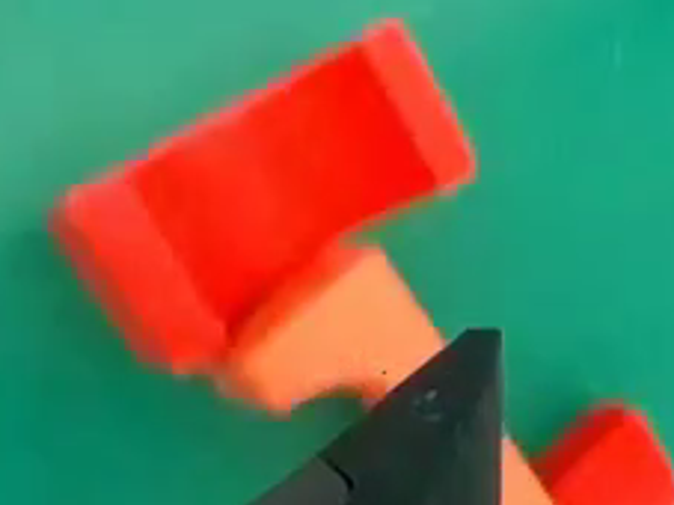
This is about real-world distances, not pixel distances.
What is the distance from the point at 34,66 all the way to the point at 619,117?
0.394 ft

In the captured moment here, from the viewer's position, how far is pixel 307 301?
15.5 cm

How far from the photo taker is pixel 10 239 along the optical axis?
0.549ft

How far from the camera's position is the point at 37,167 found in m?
0.169

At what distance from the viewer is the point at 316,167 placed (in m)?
0.165

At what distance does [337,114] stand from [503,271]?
56mm

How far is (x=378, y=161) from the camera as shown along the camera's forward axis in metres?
0.167

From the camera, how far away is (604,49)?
0.690ft

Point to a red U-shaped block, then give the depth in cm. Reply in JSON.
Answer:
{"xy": [259, 173], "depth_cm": 16.2}

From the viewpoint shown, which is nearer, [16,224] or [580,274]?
[16,224]

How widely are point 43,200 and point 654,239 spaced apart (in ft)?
0.422

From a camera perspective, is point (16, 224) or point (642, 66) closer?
point (16, 224)

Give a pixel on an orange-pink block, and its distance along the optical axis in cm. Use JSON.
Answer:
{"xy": [322, 328], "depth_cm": 15.5}

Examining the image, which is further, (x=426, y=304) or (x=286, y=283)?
(x=426, y=304)

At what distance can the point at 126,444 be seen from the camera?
17.3cm

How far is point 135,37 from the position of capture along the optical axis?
174 mm

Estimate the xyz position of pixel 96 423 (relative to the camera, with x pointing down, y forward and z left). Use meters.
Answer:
(0.028, 0.172, 0.038)

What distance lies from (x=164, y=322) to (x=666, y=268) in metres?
0.121

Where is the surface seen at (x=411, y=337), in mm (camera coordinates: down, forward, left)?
(14, 161, -13)
